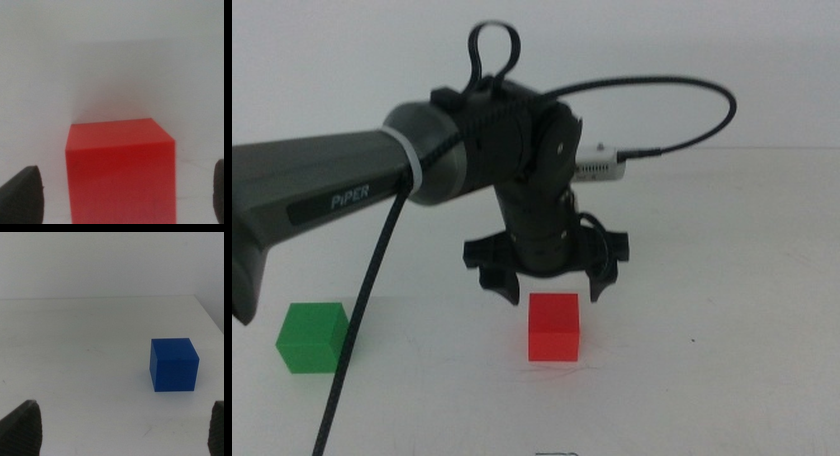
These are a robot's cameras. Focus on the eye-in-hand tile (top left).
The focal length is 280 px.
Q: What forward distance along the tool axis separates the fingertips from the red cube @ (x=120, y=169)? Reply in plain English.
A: Along the gripper's pointing direction, the red cube @ (x=120, y=169) lies ahead of the fingertips by 14 millimetres.
